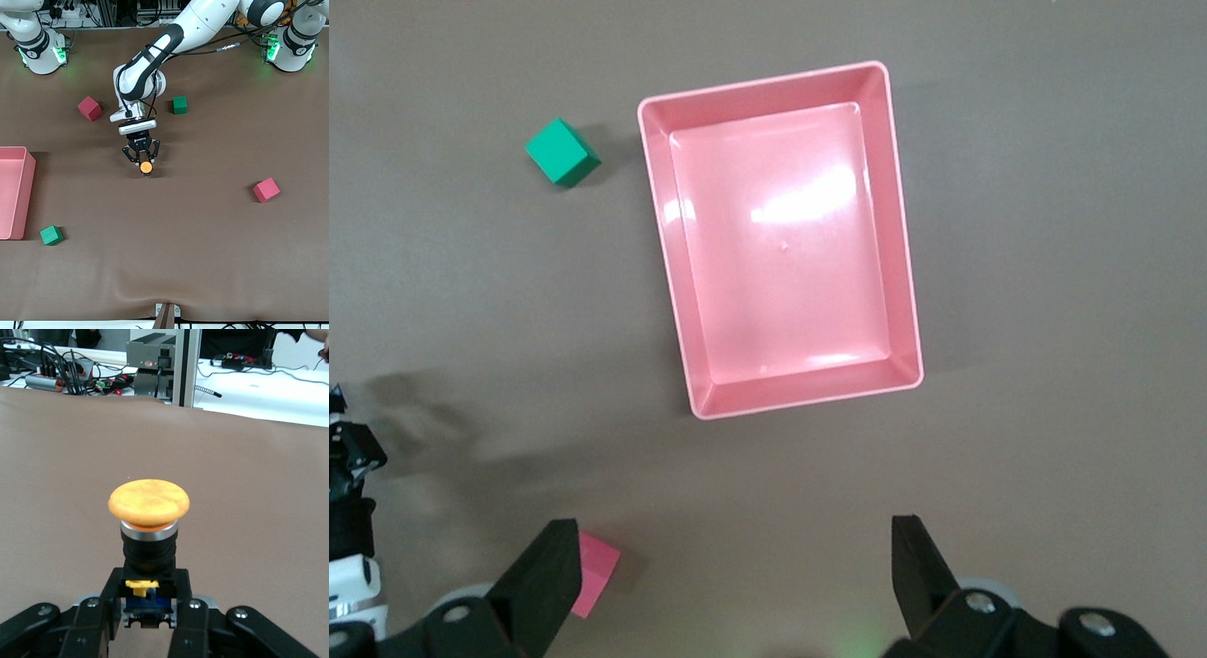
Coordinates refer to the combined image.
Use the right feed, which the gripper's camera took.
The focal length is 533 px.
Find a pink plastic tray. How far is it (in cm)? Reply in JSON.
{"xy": [899, 247], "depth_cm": 53.9}
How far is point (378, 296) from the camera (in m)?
0.625
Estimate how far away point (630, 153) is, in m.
0.600
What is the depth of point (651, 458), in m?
0.657
